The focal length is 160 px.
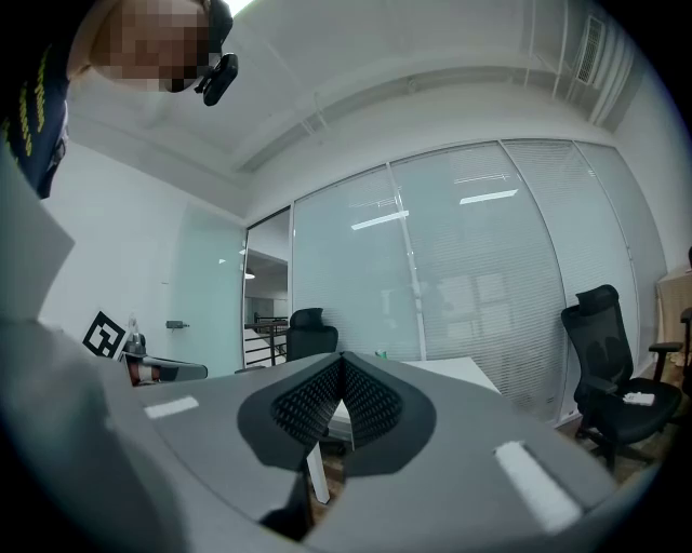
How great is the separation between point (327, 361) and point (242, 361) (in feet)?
7.798

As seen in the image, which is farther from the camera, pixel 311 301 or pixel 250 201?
pixel 250 201

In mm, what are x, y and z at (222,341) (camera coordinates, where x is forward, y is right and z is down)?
(1598, -1480, 817)

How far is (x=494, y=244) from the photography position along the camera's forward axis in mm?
862

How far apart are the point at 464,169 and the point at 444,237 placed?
656 millimetres

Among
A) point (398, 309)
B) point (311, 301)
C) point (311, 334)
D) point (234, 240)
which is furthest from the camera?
point (234, 240)

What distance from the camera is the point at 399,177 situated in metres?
1.253

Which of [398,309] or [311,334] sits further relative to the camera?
[311,334]

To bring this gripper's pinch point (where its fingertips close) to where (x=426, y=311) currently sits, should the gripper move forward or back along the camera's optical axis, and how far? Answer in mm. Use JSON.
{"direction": "forward", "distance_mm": 892}

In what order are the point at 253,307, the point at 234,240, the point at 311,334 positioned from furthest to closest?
the point at 253,307 > the point at 234,240 > the point at 311,334

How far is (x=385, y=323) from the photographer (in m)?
1.111

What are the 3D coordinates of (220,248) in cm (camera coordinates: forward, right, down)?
(177.3, -160.5, -32.1)

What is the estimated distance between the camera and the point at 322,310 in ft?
3.999

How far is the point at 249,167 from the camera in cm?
234.9

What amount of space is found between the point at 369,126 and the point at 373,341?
7.440 ft

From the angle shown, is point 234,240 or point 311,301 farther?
point 234,240

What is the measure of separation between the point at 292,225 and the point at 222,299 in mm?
1266

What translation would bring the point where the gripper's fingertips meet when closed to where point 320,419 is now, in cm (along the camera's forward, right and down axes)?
(-2.7, -0.8, 3.6)

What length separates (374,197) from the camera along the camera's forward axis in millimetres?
1321

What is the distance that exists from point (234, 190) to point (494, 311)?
3583 millimetres

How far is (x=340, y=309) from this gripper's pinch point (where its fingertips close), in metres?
1.199

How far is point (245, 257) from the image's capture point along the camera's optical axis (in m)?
2.088

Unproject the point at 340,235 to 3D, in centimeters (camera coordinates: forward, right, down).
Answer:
(140.1, -4.8, -33.3)

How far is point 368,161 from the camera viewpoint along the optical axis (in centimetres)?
142.7

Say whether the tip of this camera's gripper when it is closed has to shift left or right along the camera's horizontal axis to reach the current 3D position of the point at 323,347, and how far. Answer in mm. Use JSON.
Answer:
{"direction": "left", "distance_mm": 150}

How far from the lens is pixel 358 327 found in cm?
118.9

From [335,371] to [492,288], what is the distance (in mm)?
1201
